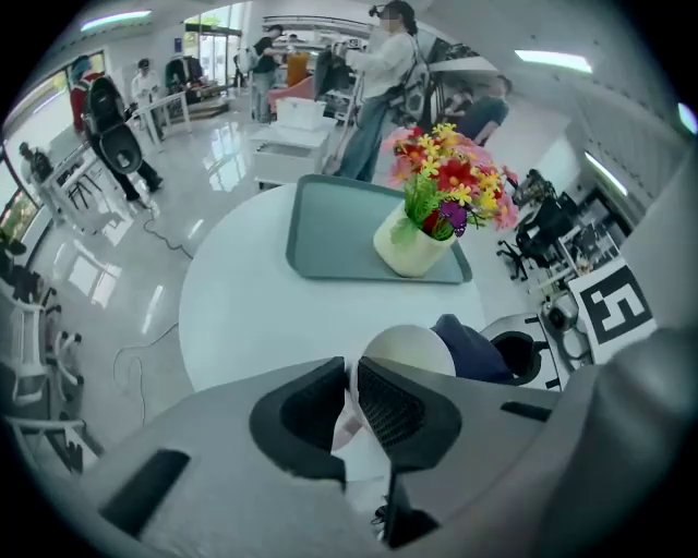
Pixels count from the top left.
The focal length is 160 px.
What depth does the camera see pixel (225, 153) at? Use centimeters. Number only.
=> 131.6
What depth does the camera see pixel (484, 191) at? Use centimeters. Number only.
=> 11.4
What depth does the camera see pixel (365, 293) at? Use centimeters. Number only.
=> 22.1
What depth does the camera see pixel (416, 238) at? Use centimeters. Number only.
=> 19.1
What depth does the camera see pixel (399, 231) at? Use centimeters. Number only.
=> 19.5
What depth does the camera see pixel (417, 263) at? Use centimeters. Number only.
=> 21.6
